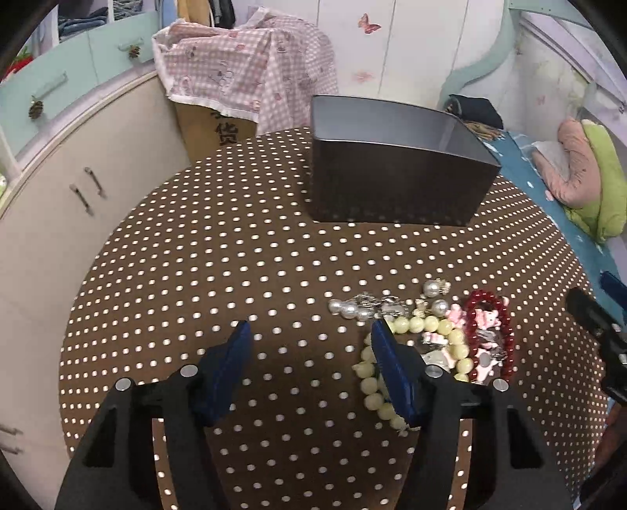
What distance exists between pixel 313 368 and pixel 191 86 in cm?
92.5

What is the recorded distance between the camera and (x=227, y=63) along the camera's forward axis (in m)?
0.531

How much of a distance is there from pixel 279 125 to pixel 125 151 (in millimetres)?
521

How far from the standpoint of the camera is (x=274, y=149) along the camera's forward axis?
0.242 meters

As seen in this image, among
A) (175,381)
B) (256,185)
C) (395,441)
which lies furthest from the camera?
(256,185)

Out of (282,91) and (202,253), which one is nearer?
(202,253)

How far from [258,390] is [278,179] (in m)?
0.173

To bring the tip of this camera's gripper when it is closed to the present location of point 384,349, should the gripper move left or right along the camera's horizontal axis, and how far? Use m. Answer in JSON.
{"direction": "right", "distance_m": 0.030}

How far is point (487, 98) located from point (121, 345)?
72.78 inches

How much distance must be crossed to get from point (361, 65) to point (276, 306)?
150.2cm

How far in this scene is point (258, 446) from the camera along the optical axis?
3.85 inches

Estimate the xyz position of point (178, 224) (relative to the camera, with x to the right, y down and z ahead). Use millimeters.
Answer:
(-114, -32, 179)

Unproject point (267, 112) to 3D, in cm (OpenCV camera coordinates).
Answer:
(-14.2, -44.9, 61.5)

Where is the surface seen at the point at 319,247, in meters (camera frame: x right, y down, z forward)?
(0.003, -0.010, 0.169)

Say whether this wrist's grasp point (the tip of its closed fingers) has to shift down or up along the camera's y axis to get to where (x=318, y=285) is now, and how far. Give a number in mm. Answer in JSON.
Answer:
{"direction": "up", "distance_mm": 21}

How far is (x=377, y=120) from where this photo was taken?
196 millimetres

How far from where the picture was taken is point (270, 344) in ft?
0.429

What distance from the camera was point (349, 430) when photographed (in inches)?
4.11

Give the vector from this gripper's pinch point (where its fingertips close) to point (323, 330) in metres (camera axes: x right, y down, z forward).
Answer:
(0.005, 0.004, 0.006)

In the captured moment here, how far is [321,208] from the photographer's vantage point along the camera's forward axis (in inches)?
6.75

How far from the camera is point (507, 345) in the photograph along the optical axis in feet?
0.409

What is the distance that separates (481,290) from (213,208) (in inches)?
8.57

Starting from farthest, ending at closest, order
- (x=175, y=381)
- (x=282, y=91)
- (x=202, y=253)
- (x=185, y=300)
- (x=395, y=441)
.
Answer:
(x=282, y=91), (x=202, y=253), (x=185, y=300), (x=395, y=441), (x=175, y=381)

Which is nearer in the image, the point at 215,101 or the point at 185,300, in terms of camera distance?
the point at 185,300

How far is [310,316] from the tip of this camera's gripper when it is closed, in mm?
11

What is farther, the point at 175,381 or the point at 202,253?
the point at 202,253

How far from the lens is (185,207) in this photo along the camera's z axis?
0.193 metres
